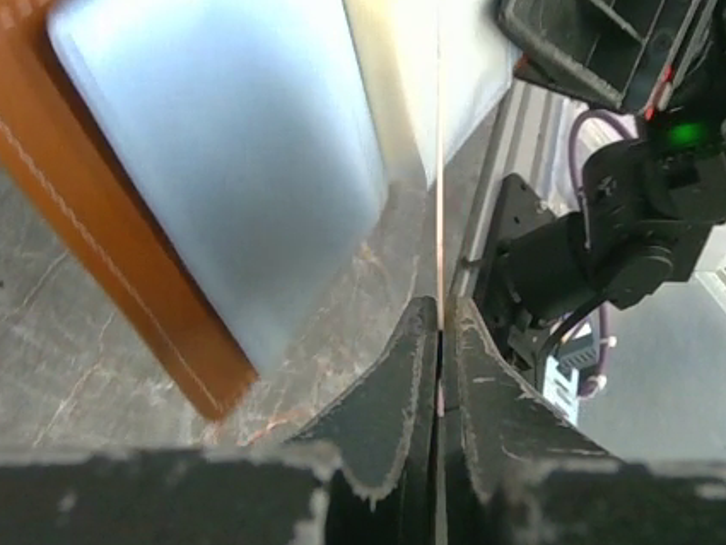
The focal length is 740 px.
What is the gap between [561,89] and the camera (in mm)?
260

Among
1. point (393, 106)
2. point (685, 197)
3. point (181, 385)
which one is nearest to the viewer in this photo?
point (181, 385)

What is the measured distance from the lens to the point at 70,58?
0.338 feet

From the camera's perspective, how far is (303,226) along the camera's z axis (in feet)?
0.550

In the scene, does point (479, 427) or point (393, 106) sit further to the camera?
point (393, 106)

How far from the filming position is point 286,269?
166mm

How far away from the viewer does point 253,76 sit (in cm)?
13.6

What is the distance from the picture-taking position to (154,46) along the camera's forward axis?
11.3cm

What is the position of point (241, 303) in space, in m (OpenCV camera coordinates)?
(-0.024, 0.006, 0.156)

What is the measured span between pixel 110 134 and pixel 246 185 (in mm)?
34

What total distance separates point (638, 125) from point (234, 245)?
295 mm

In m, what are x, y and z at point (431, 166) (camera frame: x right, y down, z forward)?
(0.018, -0.028, 0.194)

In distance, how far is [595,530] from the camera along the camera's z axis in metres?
0.032

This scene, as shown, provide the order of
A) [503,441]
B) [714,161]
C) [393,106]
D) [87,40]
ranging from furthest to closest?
1. [714,161]
2. [393,106]
3. [87,40]
4. [503,441]

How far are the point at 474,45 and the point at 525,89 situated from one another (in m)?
0.496

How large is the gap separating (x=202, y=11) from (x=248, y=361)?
7.8cm

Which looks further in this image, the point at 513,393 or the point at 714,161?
the point at 714,161

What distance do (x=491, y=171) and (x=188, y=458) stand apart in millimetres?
545

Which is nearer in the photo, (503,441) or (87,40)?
(503,441)

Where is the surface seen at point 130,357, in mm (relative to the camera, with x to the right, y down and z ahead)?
(-91, 33, 311)

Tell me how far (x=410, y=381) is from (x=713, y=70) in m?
0.294

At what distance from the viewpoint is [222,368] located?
0.160 metres

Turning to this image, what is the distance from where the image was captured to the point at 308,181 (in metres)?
0.164
